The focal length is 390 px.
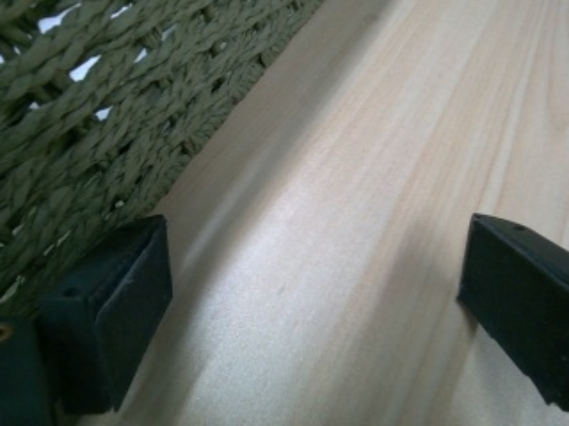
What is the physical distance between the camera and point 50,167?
80mm

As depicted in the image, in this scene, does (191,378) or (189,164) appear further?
(189,164)

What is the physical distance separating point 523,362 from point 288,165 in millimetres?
79

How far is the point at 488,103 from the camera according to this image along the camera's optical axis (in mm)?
138

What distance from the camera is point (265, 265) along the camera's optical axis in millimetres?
107

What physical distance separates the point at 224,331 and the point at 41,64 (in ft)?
0.23

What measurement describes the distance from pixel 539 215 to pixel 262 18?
0.11 metres

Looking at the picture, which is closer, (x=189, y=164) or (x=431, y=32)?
(x=189, y=164)

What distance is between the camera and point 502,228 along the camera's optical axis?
3.21 inches

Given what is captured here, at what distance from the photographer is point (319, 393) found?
0.09m

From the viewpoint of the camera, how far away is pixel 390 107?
0.14m

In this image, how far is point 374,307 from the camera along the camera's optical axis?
0.333 feet

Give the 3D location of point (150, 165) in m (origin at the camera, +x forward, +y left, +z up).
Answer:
(0.095, 0.033, 0.012)

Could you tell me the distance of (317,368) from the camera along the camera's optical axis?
9.4cm

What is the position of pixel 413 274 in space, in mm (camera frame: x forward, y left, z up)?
(106, -35, -17)

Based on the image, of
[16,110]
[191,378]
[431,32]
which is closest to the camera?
[16,110]

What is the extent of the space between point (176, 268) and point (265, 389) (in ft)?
0.13

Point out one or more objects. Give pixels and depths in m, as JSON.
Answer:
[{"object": "green weave", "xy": [9, 134], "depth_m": 0.070}]
